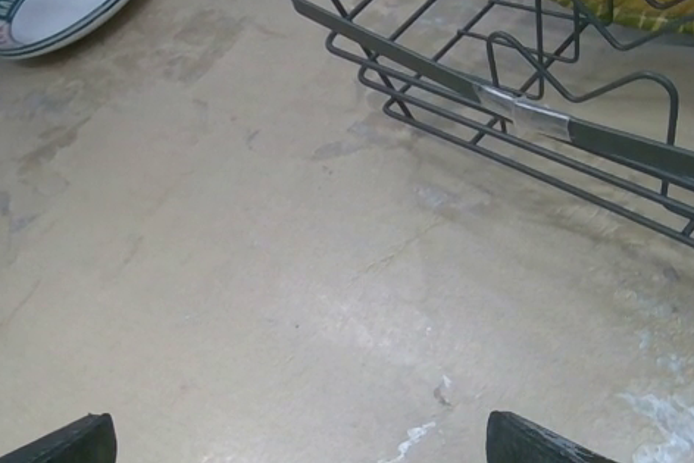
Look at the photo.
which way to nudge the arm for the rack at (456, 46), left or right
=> With respect to the fingers, the rack at (456, 46) is located on the right.
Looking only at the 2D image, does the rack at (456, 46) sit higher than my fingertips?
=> Yes.
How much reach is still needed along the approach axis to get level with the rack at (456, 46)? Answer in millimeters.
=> Moving straight along its axis, the tool tip reaches the level of the rack at (456, 46) after 308 mm.
